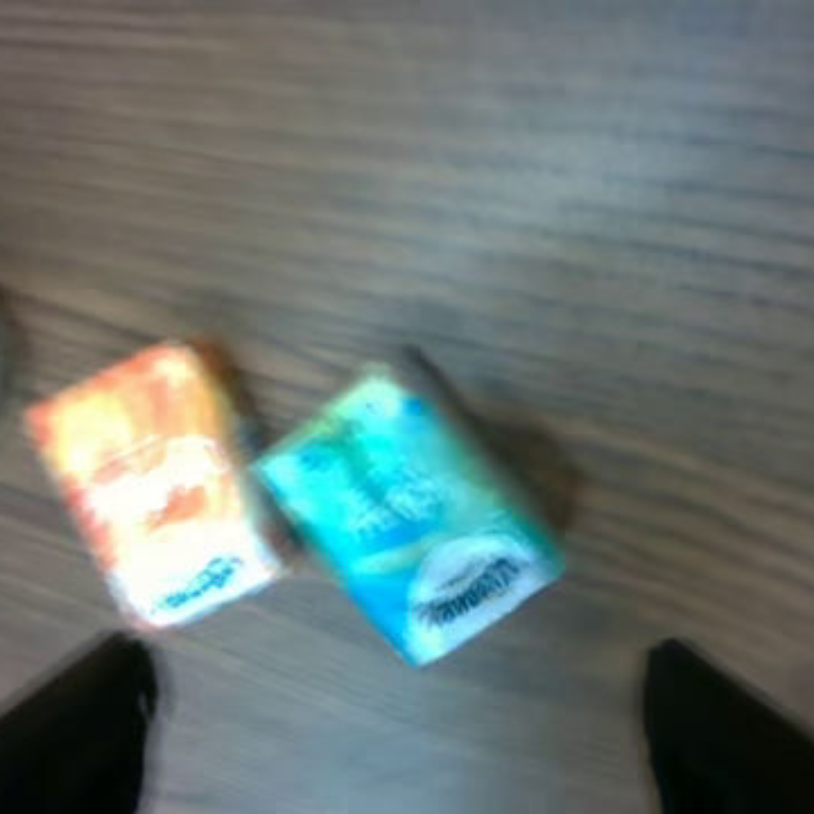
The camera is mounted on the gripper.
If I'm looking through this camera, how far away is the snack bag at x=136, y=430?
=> About 20.4 cm from the camera.
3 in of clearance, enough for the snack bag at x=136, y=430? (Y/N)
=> Y
